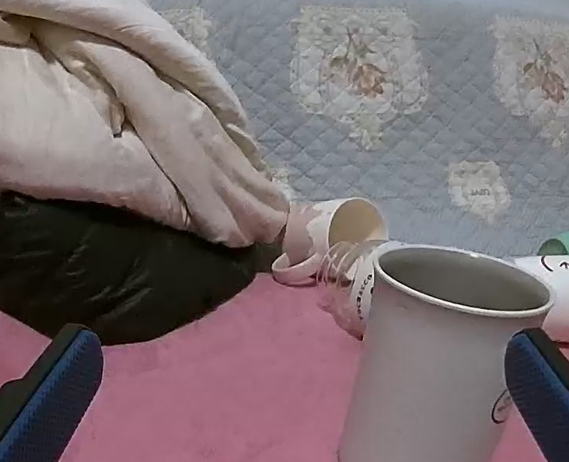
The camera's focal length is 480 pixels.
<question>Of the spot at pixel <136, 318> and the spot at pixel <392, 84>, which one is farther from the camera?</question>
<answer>The spot at pixel <392, 84>.</answer>
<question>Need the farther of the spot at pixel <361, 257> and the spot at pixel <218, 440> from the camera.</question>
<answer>The spot at pixel <361, 257>.</answer>
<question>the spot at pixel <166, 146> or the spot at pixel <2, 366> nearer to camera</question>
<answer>The spot at pixel <2, 366>.</answer>
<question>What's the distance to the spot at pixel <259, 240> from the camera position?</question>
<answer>47.5 cm.</answer>
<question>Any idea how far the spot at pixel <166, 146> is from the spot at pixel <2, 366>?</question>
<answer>21.1 cm.</answer>
